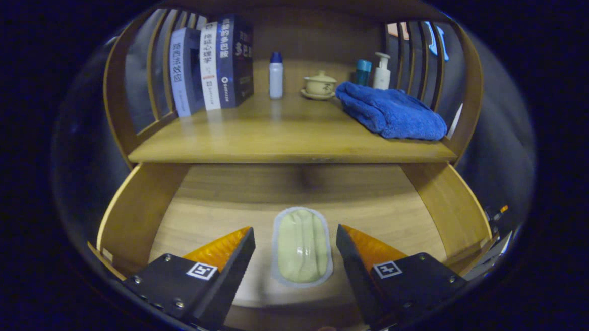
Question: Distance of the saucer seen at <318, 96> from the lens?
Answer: approx. 355 millimetres

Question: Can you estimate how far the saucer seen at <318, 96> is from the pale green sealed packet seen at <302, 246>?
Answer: approx. 350 millimetres

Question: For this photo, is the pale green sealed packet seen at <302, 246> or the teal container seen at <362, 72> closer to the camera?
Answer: the pale green sealed packet

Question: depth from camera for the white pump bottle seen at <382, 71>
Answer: approx. 325 millimetres

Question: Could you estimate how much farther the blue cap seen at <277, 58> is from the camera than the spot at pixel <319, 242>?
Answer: approx. 110 millimetres

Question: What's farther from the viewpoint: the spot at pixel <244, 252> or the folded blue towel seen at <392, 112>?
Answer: the folded blue towel seen at <392, 112>

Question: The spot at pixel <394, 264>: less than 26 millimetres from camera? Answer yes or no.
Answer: no

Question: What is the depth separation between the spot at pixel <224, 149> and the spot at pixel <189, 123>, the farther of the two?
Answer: approx. 71 millimetres

